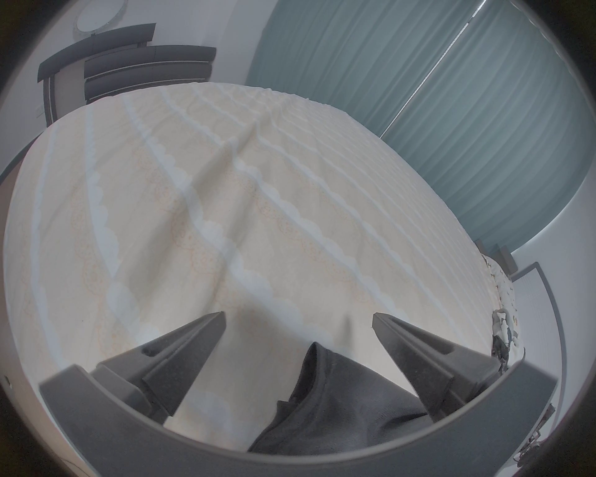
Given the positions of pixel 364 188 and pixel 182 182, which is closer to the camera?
pixel 182 182

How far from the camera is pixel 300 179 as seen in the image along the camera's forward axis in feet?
0.647

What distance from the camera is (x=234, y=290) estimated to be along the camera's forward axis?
0.101 m

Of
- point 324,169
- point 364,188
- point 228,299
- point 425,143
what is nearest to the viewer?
point 228,299

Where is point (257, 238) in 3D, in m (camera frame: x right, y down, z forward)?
(-0.032, 0.000, 0.129)

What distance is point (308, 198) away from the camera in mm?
183

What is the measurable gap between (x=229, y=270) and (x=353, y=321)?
0.108 m

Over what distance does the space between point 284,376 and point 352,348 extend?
59mm

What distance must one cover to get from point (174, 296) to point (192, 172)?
116mm

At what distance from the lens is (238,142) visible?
0.173m

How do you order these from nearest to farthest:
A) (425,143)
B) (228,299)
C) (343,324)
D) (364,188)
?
(228,299) < (343,324) < (364,188) < (425,143)

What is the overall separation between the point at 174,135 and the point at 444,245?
611mm

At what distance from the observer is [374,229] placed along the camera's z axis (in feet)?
0.689

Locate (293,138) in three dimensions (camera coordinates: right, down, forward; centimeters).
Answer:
(-0.7, -18.2, 26.4)

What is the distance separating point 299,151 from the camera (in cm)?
24.1

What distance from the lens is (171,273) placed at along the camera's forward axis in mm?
85

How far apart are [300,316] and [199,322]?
0.068m

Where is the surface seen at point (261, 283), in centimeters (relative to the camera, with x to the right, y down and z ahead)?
(-2.6, 3.2, 11.1)

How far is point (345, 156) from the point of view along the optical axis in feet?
1.057

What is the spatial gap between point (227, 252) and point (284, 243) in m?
0.048

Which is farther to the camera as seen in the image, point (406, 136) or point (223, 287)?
point (406, 136)

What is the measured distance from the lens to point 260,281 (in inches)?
4.41
